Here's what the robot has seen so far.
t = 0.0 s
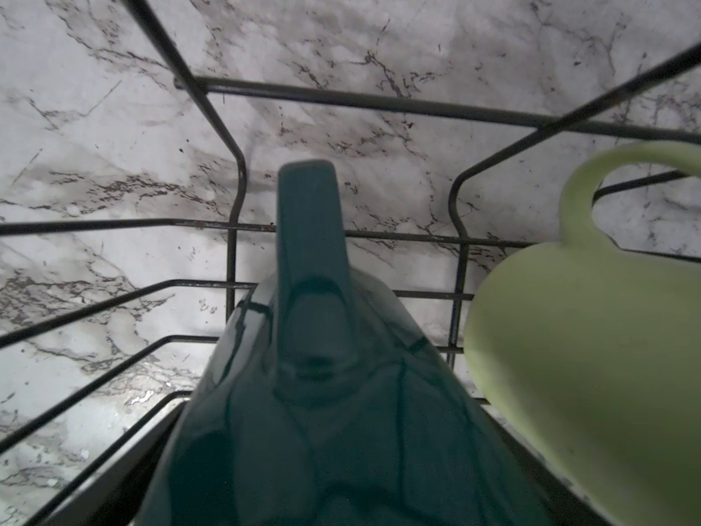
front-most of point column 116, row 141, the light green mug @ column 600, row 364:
light green mug @ column 600, row 364
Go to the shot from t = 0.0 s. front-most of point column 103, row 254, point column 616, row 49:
point column 103, row 254
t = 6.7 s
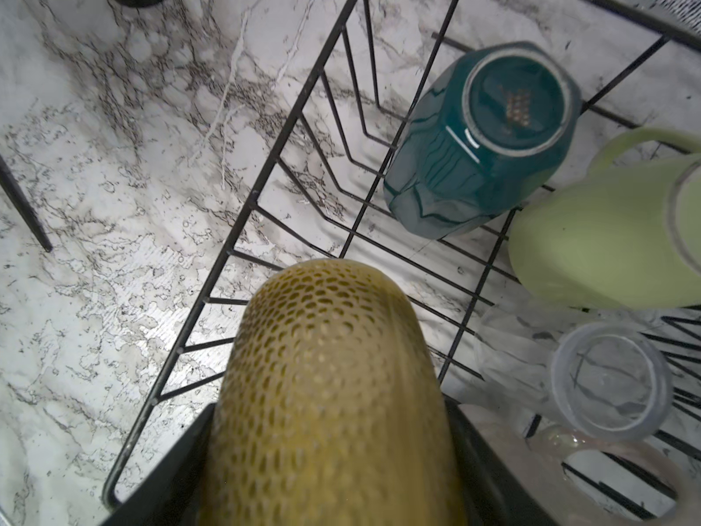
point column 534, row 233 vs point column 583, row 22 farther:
point column 583, row 22
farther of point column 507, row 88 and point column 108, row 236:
point column 108, row 236
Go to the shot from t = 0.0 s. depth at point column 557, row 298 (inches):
4.3
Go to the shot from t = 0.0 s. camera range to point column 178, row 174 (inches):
5.4
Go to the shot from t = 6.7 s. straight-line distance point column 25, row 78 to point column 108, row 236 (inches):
7.0
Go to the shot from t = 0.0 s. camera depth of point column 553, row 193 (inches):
6.8
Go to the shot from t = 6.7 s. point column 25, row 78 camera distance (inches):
10.2
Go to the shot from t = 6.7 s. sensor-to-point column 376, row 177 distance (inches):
10.3
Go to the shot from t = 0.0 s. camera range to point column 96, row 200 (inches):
5.3
